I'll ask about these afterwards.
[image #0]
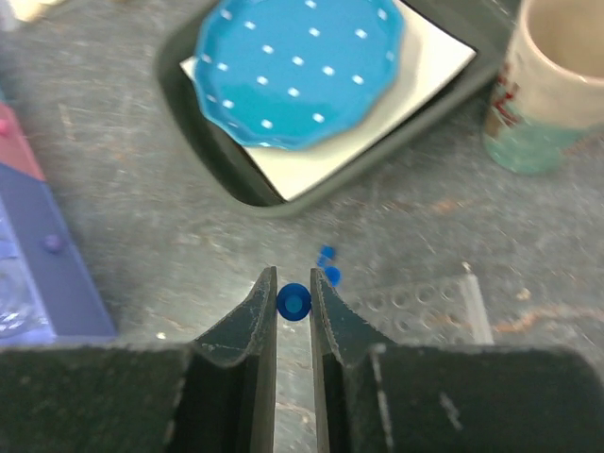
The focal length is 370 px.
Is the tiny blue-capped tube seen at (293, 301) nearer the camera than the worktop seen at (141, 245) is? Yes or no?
Yes
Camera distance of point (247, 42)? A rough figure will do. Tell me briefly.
The depth of point (247, 42) is 36 cm.
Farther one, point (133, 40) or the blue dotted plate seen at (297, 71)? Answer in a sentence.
When point (133, 40) and the blue dotted plate seen at (297, 71) are compared by camera distance, the farther is point (133, 40).
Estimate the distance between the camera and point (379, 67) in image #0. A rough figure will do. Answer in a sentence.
Along the camera's viewing axis, point (379, 67) in image #0 is 32 cm out.
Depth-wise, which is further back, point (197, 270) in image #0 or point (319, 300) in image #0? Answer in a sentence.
Checking point (197, 270) in image #0 against point (319, 300) in image #0, the farther from the camera turns out to be point (197, 270) in image #0.
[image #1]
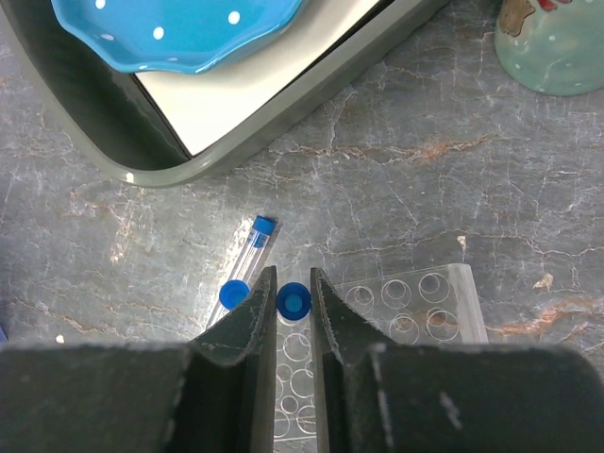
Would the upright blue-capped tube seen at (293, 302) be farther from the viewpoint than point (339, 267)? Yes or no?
No
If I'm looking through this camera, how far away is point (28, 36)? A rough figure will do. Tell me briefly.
The depth of point (28, 36) is 23 cm.
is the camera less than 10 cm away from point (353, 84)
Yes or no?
No
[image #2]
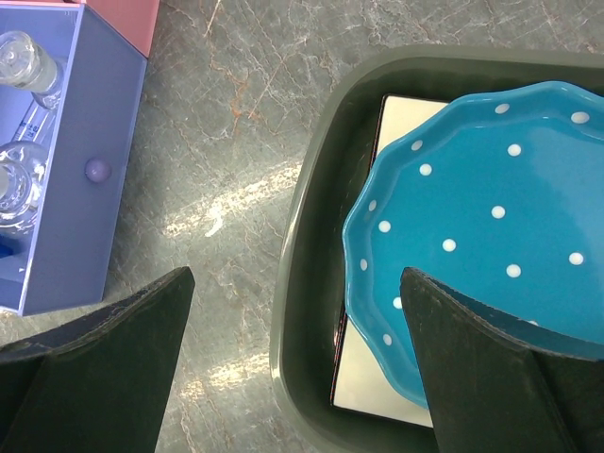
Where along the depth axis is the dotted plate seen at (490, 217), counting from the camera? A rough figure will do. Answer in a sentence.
Measured from the camera, the dotted plate seen at (490, 217) is 22 cm away.
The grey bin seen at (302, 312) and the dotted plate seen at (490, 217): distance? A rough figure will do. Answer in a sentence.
The straight-line distance between the grey bin seen at (302, 312) and the dotted plate seen at (490, 217) is 13 cm.
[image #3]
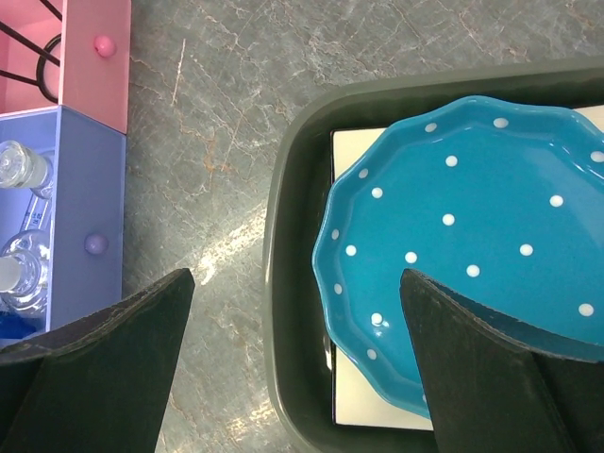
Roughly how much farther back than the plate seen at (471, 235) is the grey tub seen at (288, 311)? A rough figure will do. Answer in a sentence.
Seen from the camera, the grey tub seen at (288, 311) lies further off than the plate seen at (471, 235) by about 4 cm.
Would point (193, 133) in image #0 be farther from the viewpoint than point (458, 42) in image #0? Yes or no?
Yes
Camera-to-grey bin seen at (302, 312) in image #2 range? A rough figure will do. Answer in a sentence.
The grey bin seen at (302, 312) in image #2 sits 25 cm from the camera.
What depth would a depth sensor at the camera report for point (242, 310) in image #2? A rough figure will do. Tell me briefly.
Point (242, 310) in image #2 is at a depth of 30 cm.
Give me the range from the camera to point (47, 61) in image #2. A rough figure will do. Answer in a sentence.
Looking through the camera, point (47, 61) in image #2 is about 26 cm away.
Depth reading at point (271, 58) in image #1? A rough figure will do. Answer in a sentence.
Along the camera's viewing axis, point (271, 58) in image #1 is 21 cm out.
